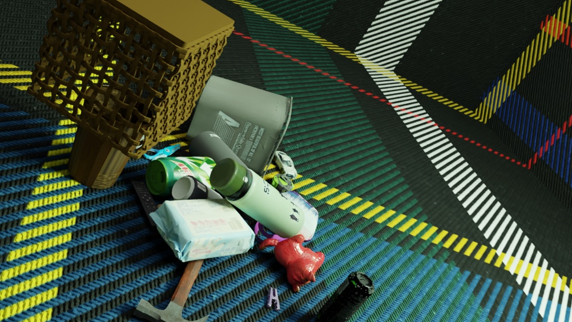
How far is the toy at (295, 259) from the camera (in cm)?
106.9
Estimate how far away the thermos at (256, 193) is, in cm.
104.6
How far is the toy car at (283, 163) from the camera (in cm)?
146.0
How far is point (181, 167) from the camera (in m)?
1.079
